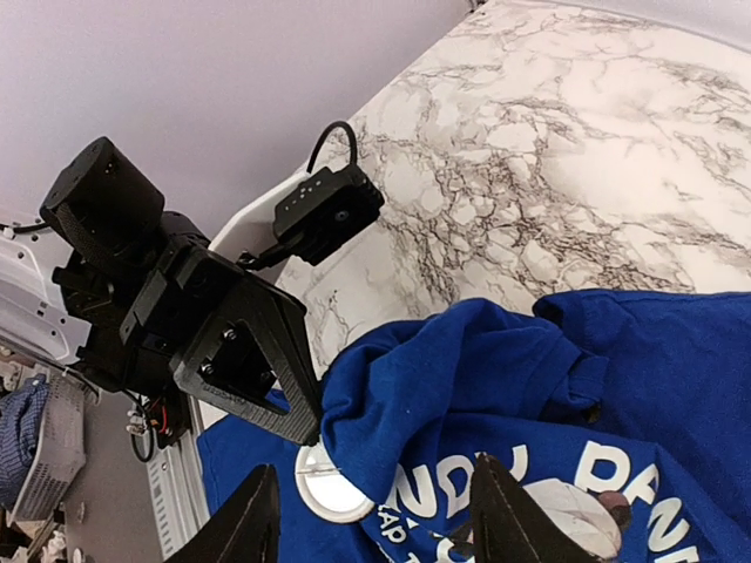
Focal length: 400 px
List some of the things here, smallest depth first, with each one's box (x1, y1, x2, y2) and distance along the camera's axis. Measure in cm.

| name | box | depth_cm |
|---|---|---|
| blue cloth | [199, 291, 751, 563] | 19.6 |
| laundry basket | [9, 375, 86, 523] | 53.0 |

